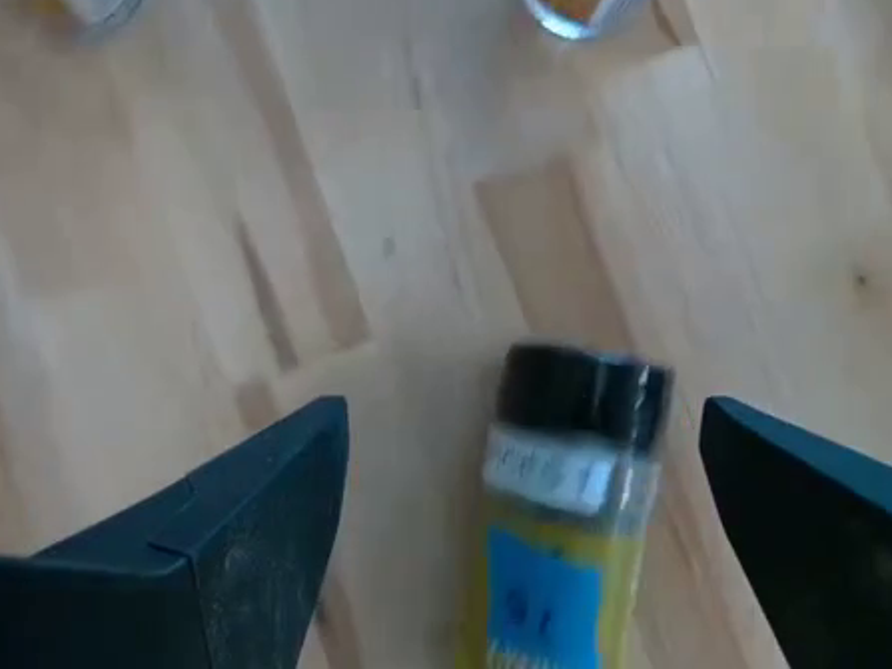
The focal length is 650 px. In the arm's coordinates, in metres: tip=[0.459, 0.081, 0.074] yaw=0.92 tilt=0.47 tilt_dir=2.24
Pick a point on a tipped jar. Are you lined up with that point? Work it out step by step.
Tipped jar: at (565, 494)
Where the gripper would land: (468, 400)
Gap right in the image ≈ 0.017 m
Gap up in the image ≈ -0.019 m
Image right, in the arm's axes = (cos(yaw), sin(yaw)) = (cos(0.92), sin(0.92)) = (0.606, 0.796)
Image up, in the arm's axes = (-sin(yaw), cos(yaw)) = (-0.796, 0.606)
Move = gap right × image right + gap up × image up = 0.017 × (0.606, 0.796) + (-0.019) × (-0.796, 0.606) = (0.025, 0.002) m
New position = tip + move = (0.459, 0.081) + (0.025, 0.002) = (0.484, 0.083) m
Length of the move = √(0.025² + 0.002²) = 0.025 m
Lined up (within 0.02 m)? 0.025 ≥ 0.02, so no
